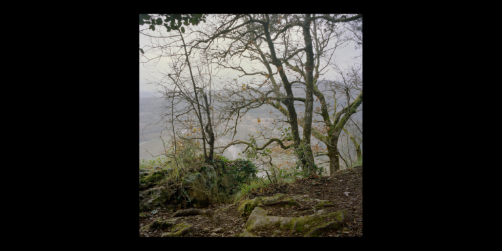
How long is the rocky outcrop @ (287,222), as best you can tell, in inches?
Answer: 48 in.
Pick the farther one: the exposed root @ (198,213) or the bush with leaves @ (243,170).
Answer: The bush with leaves.
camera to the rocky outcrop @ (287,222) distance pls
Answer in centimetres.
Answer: 251 cm.
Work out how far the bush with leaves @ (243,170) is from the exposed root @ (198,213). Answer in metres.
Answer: 1.51 m.
